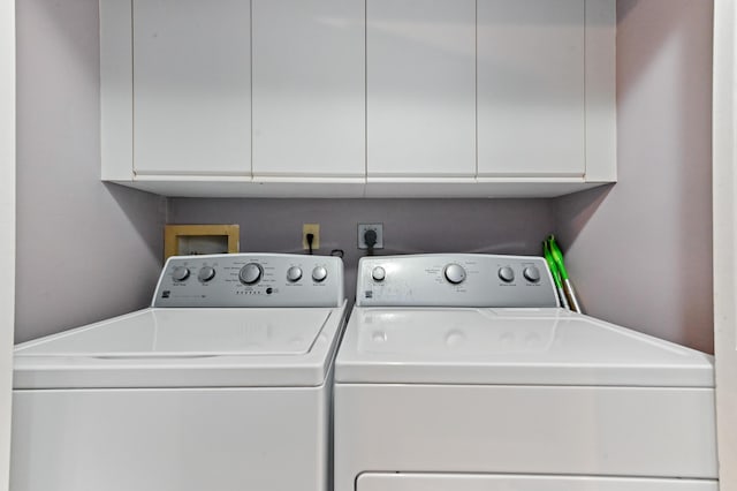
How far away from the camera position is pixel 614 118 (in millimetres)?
1046

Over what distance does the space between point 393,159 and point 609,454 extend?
0.81m

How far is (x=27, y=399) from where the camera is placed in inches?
21.5

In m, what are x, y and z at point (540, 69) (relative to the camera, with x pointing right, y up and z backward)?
(0.49, 0.50, -1.05)

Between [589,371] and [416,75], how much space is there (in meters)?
0.85

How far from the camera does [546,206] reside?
4.70 ft

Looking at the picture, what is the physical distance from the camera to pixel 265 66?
3.39 feet

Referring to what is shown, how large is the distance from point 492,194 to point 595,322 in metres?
0.57

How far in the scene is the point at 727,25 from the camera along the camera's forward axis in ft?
1.94

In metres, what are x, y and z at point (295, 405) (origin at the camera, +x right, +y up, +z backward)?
(-0.11, -0.24, -0.54)

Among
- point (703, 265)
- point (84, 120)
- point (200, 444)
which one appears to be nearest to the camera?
point (200, 444)

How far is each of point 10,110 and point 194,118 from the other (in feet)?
1.51

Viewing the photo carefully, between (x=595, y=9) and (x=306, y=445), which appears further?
(x=595, y=9)

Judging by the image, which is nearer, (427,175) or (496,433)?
(496,433)

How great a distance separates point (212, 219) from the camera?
4.64ft

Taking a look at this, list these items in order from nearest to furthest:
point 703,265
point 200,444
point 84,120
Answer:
point 200,444 < point 703,265 < point 84,120

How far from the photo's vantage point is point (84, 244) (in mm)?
963

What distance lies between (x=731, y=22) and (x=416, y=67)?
66 centimetres

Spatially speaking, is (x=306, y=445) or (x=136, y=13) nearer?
(x=306, y=445)

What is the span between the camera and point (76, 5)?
0.92 meters

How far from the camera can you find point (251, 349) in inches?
24.9

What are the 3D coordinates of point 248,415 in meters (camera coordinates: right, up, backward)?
(-0.18, -0.25, -0.54)

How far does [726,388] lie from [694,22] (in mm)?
734
